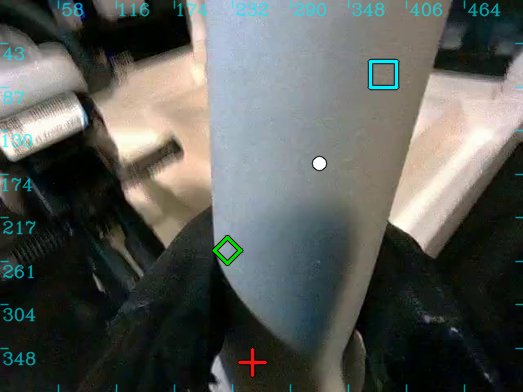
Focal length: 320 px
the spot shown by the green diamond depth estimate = 0.072 m
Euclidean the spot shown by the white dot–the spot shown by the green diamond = 0.030 m
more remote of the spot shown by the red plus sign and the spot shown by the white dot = the spot shown by the red plus sign
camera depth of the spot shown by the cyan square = 0.048 m
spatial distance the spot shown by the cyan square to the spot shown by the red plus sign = 0.073 m
